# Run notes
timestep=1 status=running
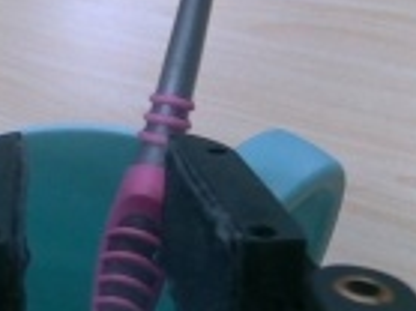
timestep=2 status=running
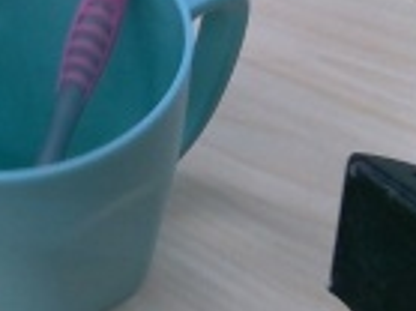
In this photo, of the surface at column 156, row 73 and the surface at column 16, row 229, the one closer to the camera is the surface at column 16, row 229.
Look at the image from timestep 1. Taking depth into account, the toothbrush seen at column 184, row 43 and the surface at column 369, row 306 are 5 cm apart.
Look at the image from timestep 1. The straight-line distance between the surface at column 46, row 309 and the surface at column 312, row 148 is 8 cm.
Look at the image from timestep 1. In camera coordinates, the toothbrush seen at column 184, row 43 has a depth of 10 cm.
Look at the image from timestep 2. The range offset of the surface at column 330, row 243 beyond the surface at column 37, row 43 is 5 cm.
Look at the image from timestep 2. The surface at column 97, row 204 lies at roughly 15 cm from the camera.
